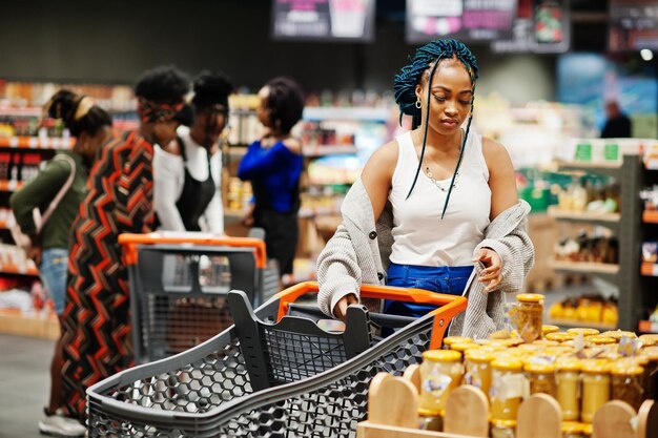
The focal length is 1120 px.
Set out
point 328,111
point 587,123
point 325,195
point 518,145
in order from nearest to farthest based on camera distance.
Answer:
1. point 325,195
2. point 328,111
3. point 518,145
4. point 587,123

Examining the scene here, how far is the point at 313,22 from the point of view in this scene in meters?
10.6

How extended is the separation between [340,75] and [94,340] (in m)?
11.2

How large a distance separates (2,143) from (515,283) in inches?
251

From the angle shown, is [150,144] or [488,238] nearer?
[488,238]

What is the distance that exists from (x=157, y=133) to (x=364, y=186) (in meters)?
2.27

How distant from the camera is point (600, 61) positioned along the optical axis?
928 inches

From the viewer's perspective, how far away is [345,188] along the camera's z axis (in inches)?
407

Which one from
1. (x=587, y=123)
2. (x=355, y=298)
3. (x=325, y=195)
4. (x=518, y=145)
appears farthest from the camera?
(x=587, y=123)

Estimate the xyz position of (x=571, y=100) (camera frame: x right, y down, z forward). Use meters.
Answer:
(5.07, -2.49, 23.36)

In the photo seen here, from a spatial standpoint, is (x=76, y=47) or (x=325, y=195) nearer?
(x=325, y=195)

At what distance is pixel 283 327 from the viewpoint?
2.95 metres

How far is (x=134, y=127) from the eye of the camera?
8.60 m

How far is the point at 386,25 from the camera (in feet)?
58.5

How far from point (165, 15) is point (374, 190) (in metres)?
11.0

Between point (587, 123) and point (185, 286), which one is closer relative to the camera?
point (185, 286)

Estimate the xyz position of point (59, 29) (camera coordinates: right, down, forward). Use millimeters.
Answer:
(-3176, -2229, 13141)

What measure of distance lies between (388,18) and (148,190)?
509 inches

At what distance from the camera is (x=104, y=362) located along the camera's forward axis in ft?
17.0

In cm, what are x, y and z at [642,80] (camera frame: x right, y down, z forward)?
(650, -288, 2312)

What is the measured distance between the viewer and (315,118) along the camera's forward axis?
41.1 ft

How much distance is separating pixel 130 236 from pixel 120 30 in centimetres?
926

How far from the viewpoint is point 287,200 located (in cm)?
673
